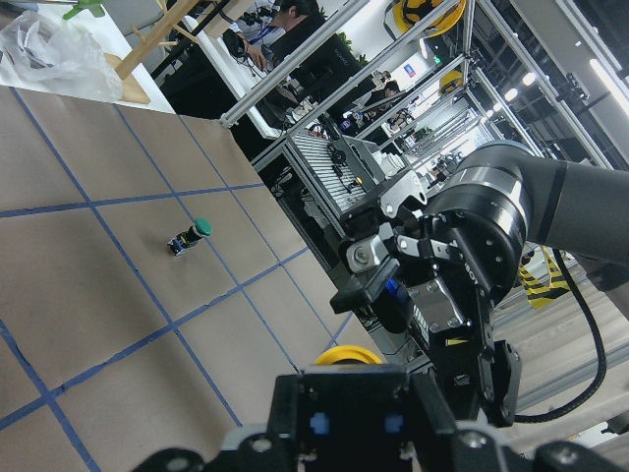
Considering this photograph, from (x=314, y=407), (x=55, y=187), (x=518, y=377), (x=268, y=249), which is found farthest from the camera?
(x=268, y=249)

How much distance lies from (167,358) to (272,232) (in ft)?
2.001

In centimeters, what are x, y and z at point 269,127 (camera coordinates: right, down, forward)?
(-21.9, -50.9, 210.0)

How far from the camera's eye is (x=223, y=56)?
2.160m

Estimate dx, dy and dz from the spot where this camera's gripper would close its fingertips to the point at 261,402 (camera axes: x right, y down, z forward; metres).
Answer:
(-0.110, 0.233, 0.642)

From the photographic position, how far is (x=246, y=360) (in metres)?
0.834

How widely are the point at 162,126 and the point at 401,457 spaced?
3.563 feet

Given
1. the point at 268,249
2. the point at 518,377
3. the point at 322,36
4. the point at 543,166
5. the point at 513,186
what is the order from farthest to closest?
the point at 322,36 > the point at 268,249 > the point at 543,166 > the point at 513,186 > the point at 518,377

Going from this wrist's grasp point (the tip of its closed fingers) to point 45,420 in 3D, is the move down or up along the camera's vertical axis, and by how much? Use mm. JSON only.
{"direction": "down", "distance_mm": 140}

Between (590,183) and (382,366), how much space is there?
0.993 ft

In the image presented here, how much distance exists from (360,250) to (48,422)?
0.449 metres

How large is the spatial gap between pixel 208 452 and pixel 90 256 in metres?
0.333

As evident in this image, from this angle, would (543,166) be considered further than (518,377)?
Yes

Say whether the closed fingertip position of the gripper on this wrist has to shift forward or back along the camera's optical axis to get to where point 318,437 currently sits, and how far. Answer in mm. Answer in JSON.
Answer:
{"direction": "back", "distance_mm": 24}

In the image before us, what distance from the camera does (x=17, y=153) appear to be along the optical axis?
2.209 feet

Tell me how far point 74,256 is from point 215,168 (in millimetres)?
586

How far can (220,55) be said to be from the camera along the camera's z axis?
6.976 feet

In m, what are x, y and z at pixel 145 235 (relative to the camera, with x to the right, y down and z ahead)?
(-0.303, -0.004, 0.807)

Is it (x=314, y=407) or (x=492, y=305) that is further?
(x=492, y=305)

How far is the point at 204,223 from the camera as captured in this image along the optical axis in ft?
2.749

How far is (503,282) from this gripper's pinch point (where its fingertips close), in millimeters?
170

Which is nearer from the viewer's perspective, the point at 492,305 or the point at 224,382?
the point at 492,305

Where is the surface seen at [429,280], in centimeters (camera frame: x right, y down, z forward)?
(6.3, 2.4, 25.4)

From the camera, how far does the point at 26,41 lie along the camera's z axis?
917 millimetres

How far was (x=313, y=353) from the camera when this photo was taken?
104.9cm

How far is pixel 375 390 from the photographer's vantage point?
13.7 cm

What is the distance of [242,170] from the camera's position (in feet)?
4.363
